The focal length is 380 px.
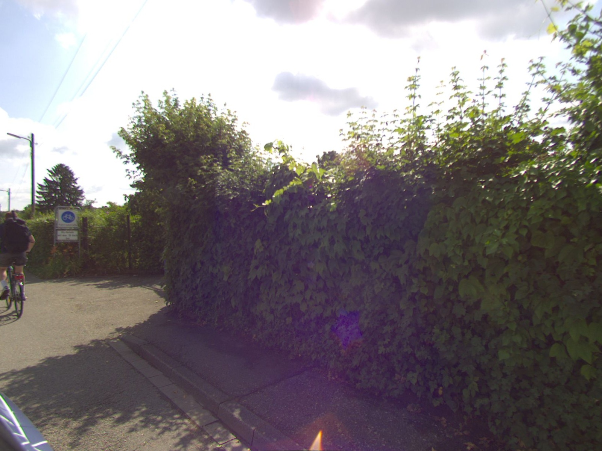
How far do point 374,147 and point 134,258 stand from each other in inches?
404

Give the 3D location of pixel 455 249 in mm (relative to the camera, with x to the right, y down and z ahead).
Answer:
(1013, 155, 2442)

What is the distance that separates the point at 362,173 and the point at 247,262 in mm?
2253

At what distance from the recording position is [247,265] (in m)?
4.71

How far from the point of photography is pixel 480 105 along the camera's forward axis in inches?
107

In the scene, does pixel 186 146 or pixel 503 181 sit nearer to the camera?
pixel 503 181

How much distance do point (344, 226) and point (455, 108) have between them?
1374mm

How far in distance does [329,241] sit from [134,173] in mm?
3966

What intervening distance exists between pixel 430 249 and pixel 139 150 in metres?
4.93

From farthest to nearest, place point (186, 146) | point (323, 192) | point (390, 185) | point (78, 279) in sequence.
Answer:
point (78, 279)
point (186, 146)
point (323, 192)
point (390, 185)

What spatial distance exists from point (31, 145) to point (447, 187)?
93.9 feet

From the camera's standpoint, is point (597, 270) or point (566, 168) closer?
point (597, 270)

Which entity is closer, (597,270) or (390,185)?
(597,270)

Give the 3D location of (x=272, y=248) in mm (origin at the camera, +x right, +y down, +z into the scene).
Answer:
(-308, 250, 4123)

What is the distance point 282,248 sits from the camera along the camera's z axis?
13.0 feet

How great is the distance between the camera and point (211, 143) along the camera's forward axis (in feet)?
18.0

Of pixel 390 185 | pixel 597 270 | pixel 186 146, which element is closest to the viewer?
pixel 597 270

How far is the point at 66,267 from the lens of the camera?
12063 millimetres

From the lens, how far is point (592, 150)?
82.3 inches

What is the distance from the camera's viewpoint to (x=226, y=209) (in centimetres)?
468

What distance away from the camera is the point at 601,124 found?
2.06 m

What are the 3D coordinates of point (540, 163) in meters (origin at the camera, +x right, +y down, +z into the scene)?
(1.47, -0.37, 2.27)

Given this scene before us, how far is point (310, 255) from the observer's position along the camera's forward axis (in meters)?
3.68
